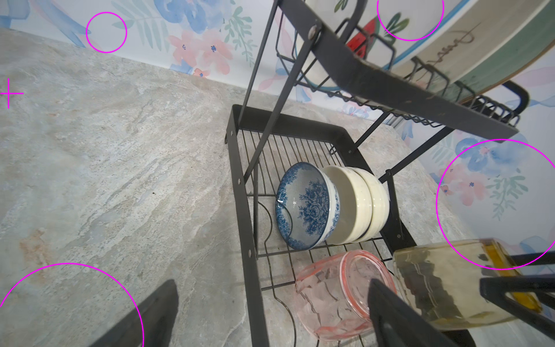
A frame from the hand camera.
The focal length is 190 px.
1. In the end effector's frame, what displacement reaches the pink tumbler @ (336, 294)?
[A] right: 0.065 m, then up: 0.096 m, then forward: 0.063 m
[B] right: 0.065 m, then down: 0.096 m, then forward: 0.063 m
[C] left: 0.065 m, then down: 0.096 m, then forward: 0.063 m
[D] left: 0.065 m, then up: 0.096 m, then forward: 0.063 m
[B] right: 0.065 m, then down: 0.096 m, then forward: 0.063 m
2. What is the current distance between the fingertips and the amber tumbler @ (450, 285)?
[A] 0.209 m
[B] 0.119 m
[A] 0.209 m
